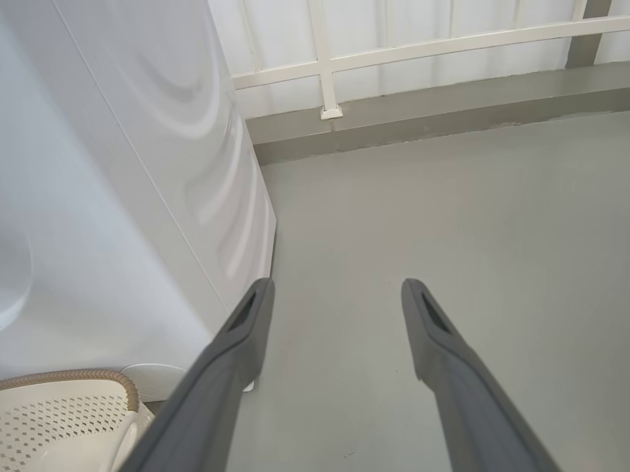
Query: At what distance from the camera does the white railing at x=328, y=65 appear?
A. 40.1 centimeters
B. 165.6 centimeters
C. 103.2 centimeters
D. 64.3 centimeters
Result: C. 103.2 centimeters
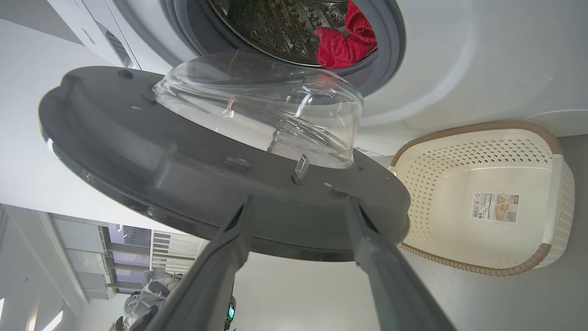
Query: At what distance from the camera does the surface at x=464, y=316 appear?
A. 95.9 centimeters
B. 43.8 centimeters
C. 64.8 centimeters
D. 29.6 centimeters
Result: B. 43.8 centimeters
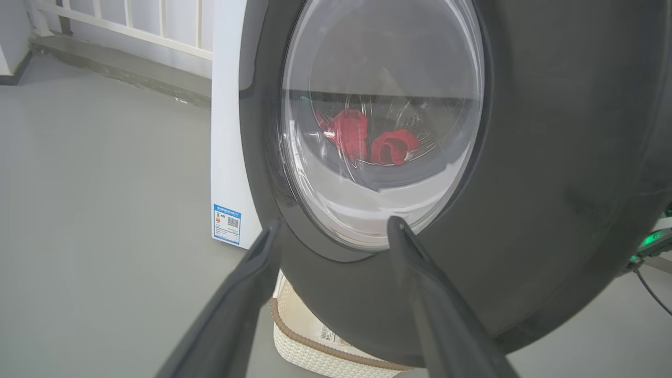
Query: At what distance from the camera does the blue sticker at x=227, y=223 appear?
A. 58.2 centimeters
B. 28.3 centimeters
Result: A. 58.2 centimeters
